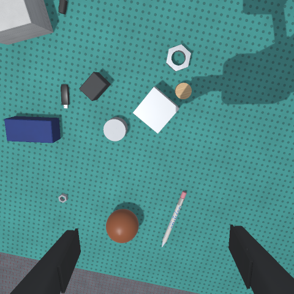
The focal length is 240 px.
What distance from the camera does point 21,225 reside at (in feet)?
1.798

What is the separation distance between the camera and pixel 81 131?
1.578ft

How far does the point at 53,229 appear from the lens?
0.546 meters

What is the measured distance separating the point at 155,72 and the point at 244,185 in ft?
0.946

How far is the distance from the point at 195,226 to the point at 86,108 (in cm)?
33.9

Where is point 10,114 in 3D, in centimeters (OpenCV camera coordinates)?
(-26.9, -6.3, 48.1)

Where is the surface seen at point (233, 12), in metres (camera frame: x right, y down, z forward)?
(0.148, -0.230, 0.407)

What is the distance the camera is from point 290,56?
420 millimetres

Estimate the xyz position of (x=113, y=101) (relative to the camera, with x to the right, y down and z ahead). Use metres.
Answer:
(-0.063, -0.087, 0.461)

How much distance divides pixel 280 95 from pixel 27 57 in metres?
0.470

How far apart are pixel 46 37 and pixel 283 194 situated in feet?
1.807

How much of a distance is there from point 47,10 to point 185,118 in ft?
1.016

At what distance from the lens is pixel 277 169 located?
476 millimetres

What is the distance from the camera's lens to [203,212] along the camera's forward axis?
51.1cm

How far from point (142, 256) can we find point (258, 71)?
1.492 feet

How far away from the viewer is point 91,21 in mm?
426

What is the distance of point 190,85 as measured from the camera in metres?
0.444

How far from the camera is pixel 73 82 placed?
1.496 ft
